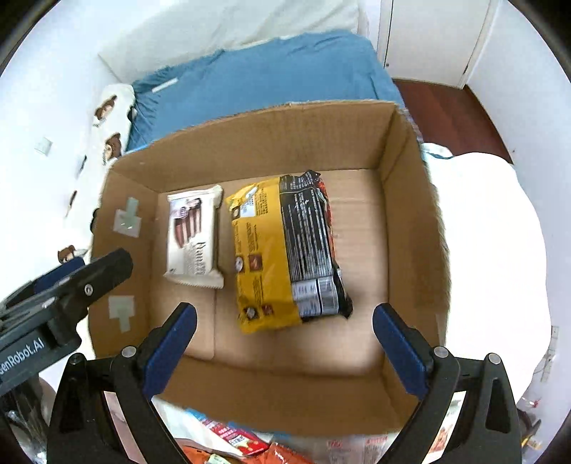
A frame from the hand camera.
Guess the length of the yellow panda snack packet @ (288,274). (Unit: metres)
0.140 metres
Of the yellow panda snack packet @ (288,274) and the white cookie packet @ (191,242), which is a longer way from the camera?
the white cookie packet
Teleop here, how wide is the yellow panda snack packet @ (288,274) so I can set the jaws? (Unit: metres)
0.093 metres
